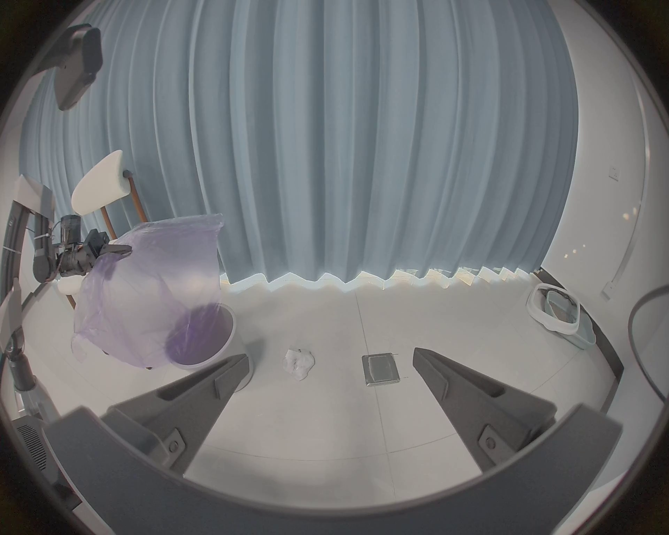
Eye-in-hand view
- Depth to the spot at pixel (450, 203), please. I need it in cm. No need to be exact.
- approximately 70 cm
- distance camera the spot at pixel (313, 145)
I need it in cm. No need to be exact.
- approximately 58 cm
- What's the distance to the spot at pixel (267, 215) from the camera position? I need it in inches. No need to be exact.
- approximately 29 in
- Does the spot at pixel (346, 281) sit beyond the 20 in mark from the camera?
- yes
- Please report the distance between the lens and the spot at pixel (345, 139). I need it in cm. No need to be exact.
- approximately 57 cm
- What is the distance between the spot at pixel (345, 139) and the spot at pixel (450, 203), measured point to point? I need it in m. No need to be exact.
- approximately 0.53 m
